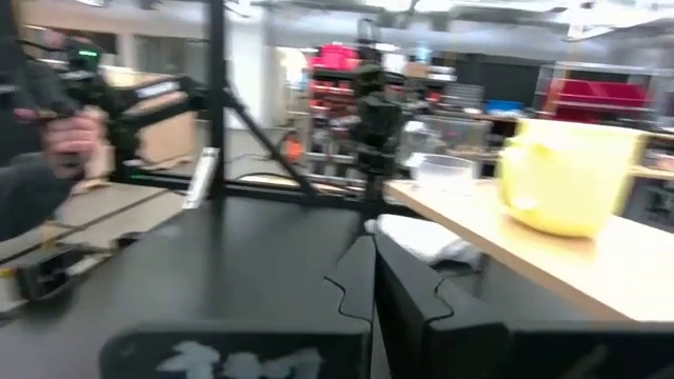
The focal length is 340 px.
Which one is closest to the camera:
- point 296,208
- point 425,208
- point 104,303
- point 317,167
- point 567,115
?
point 425,208

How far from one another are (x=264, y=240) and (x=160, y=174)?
40.6 cm

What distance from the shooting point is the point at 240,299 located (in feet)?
1.338

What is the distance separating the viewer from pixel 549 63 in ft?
11.643

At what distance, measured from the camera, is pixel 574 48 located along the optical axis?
354.2 centimetres

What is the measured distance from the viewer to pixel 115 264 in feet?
1.482

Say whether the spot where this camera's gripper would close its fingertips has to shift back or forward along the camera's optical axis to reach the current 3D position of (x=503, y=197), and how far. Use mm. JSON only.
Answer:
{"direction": "forward", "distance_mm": 166}

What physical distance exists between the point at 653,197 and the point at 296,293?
3.086 meters

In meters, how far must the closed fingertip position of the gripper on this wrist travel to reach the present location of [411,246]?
0.430

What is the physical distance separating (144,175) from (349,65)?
5.410ft

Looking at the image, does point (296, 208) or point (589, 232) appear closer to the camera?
point (589, 232)

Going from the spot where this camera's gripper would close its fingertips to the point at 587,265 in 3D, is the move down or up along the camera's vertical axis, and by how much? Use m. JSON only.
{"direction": "down", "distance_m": 0.033}

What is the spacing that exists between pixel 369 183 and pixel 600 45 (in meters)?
4.099

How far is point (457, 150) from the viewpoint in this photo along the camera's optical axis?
34.6cm

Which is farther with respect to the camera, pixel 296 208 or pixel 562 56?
pixel 562 56

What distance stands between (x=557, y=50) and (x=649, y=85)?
2.892 feet

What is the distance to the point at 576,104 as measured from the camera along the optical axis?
9.619ft

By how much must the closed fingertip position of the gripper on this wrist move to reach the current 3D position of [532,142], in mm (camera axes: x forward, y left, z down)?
(159, -142, -56)

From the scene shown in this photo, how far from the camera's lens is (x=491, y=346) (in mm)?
36

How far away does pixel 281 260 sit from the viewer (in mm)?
509

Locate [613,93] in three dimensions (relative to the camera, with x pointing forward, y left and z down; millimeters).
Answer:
(2826, -2284, -814)

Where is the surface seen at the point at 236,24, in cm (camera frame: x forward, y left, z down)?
(412.1, 125.4, -201.1)

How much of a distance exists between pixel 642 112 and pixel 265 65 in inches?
150.14

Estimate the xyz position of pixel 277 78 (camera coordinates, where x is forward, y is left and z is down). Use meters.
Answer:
(4.260, 0.778, -1.400)

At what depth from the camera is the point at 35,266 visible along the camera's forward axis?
355 mm

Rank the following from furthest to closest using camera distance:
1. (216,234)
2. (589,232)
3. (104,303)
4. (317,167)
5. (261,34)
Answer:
(261,34) > (317,167) > (216,234) > (104,303) > (589,232)

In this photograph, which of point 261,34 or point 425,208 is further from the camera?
point 261,34
